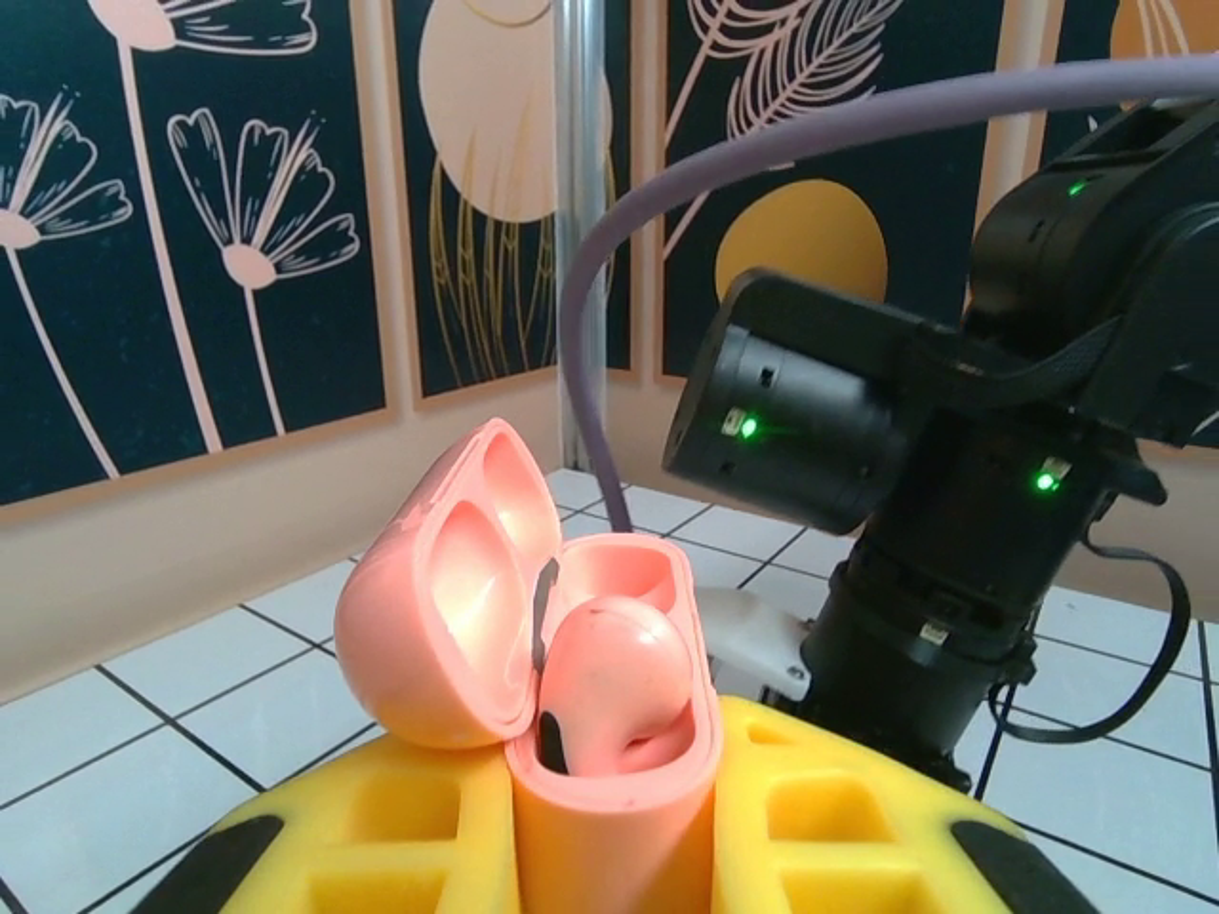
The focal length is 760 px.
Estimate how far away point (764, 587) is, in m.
0.597
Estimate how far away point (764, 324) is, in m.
0.210
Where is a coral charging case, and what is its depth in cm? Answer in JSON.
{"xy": [433, 623], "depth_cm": 6.4}
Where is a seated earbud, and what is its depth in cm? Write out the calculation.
Location: (619, 671)
Opposite edges: (539, 686), (692, 686)
Span in pixels = 692 − 539 = 153 px
Actual span ≈ 1.5 cm
Distance from the camera = focal length × actual span ÷ span in pixels = 760 × 1.5 ÷ 153 = 7.5 cm
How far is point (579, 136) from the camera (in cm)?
81.2
